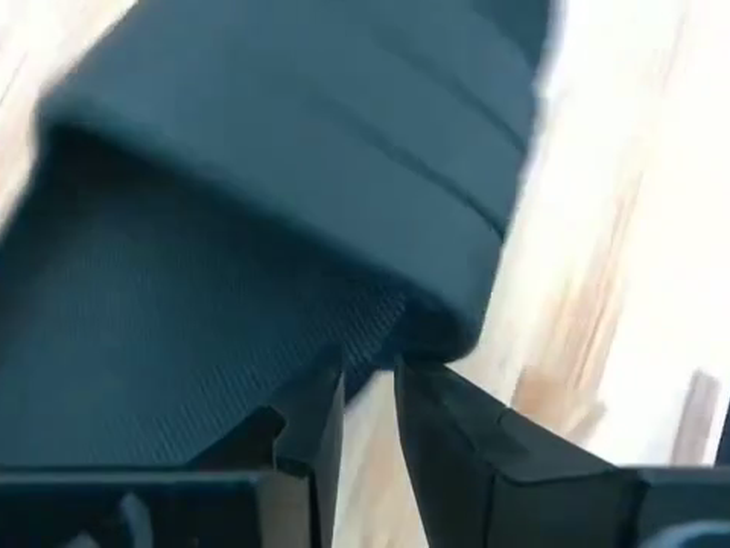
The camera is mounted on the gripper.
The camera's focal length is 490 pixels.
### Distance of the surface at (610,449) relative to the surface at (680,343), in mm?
51

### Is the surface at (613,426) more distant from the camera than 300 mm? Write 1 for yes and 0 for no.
0

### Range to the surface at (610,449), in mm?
190

